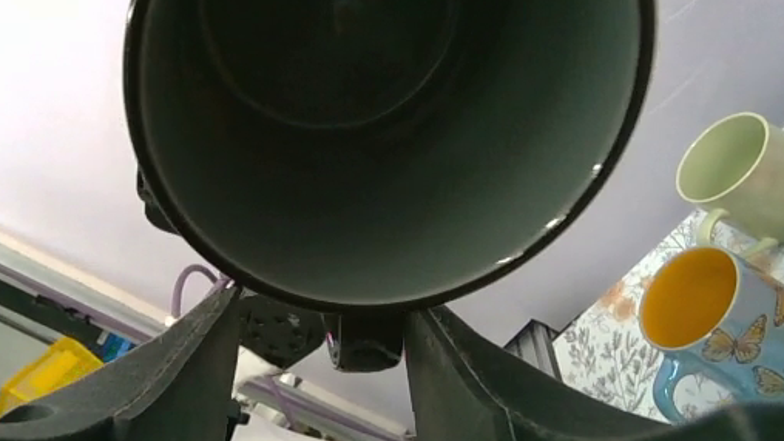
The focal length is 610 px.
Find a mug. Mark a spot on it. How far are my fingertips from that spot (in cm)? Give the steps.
Where the fingertips would meet: pixel (320, 299), depth ≈ 14.9 cm
Mug: pixel (766, 184), depth ≈ 47.7 cm
Forward = object depth − fingertip depth = 47.7 − 14.9 = 32.8 cm
Right of the fingertips ≈ 35.1 cm
Down from the fingertips ≈ -4.8 cm
Straight-line distance = √(forward² + right² + down²) = √(32.8² + 35.1² + (-4.8)²) = 48.3 cm
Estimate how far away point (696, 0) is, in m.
0.581
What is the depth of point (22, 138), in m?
0.755
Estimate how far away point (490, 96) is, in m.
0.138
